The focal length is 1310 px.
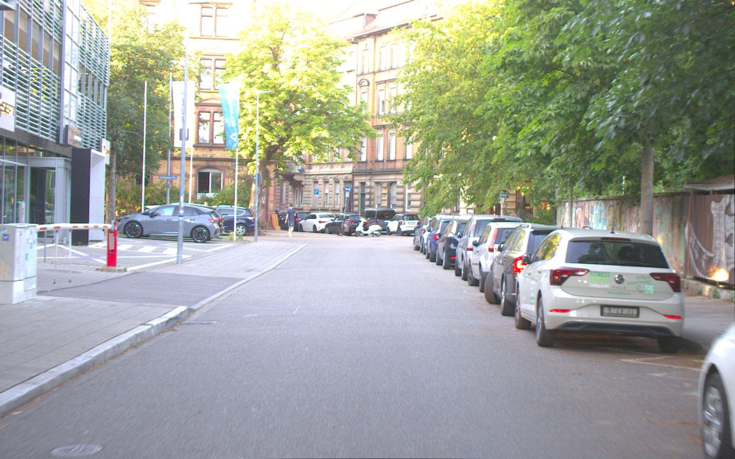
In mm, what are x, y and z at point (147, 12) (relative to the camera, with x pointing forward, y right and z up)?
(73946, -12278, 11889)

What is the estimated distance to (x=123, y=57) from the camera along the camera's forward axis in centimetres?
6222

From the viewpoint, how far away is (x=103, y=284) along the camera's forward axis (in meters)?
23.6

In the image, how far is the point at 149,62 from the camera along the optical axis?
203 ft

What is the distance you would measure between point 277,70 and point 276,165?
5.50 meters

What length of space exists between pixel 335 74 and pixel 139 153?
14761mm

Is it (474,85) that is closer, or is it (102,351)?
(102,351)

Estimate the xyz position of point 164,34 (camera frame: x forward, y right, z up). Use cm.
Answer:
(7495, -1144, 1083)

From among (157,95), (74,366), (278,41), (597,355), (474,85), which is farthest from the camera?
(278,41)

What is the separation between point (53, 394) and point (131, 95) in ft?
171

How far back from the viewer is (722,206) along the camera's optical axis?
24.9 m

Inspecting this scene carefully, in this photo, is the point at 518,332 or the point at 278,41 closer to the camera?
the point at 518,332

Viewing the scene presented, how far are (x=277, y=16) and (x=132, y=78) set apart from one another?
1712 centimetres

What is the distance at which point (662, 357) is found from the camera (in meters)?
14.8

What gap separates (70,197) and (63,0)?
20.3 ft

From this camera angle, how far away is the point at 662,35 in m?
14.7

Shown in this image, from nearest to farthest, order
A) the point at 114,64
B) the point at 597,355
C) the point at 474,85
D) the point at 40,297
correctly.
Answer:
the point at 597,355 → the point at 40,297 → the point at 474,85 → the point at 114,64

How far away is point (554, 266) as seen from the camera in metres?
16.2

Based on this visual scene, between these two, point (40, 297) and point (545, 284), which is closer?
point (545, 284)

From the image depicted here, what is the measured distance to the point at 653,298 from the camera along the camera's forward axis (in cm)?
1523

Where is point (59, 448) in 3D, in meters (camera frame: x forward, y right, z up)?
(8.27, -1.93, -1.40)

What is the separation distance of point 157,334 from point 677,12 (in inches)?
284

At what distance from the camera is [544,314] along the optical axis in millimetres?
16021
